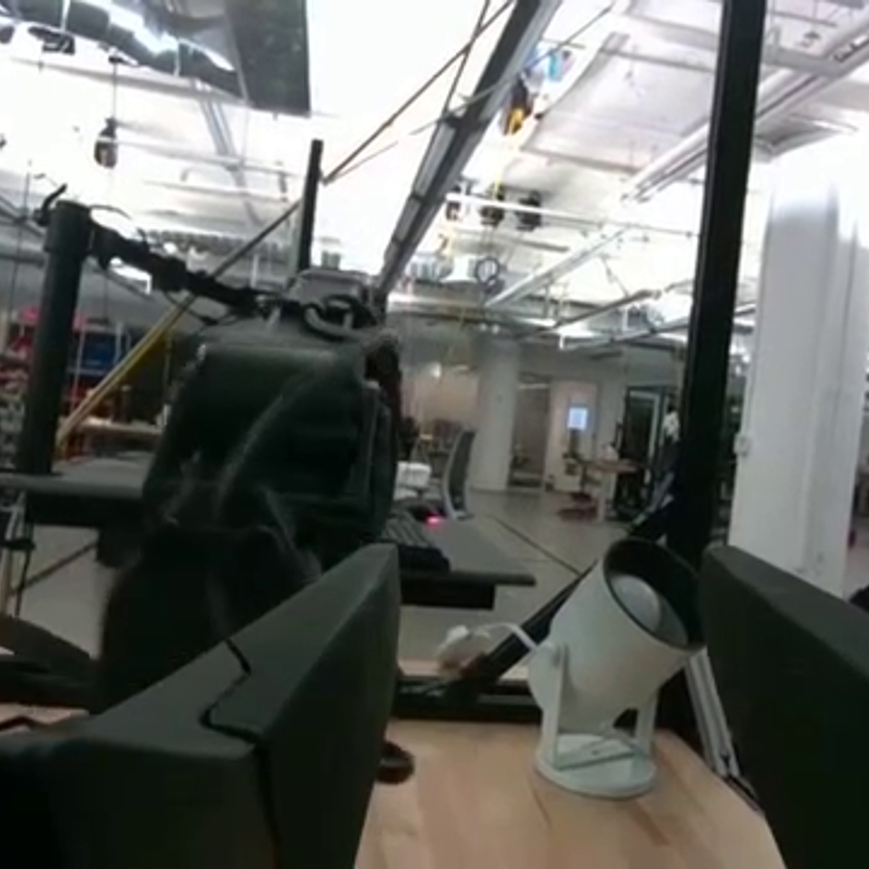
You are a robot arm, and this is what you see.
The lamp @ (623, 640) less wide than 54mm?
No.
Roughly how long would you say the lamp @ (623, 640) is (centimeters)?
It measures roughly 21.7cm.
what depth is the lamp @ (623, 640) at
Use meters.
It's roughly 0.610m from the lens.
